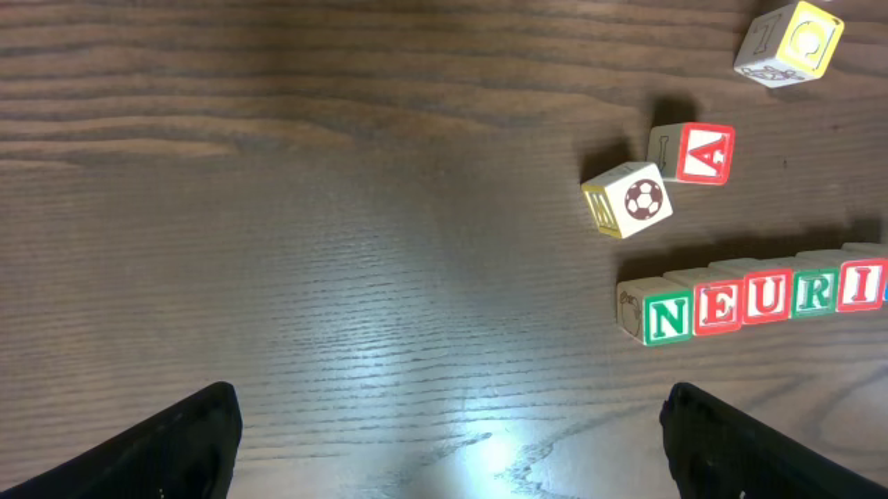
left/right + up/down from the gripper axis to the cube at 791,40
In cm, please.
right: 17.6, then up: 6.8

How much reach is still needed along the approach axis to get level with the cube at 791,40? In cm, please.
18.1

